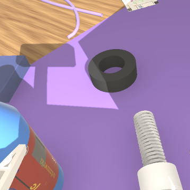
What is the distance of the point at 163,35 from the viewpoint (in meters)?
0.32

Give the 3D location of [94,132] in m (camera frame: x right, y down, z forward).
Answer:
(0.000, 0.039, 0.234)

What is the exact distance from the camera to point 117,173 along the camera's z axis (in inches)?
7.88

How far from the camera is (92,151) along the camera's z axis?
0.724 feet

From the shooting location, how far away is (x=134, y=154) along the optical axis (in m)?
0.21

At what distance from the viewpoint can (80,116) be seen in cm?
25.2

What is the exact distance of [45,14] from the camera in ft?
1.44

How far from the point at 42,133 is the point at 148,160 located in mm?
122

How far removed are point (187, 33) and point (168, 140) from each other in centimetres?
17.3

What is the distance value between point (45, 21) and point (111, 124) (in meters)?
0.27

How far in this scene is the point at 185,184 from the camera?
0.594ft

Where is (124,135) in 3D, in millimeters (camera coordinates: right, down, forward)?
(30, 41, 224)

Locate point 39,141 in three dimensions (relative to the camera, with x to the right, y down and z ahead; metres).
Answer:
(-0.041, 0.035, 0.171)

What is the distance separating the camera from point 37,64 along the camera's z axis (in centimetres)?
33.4

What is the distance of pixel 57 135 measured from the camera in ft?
0.79
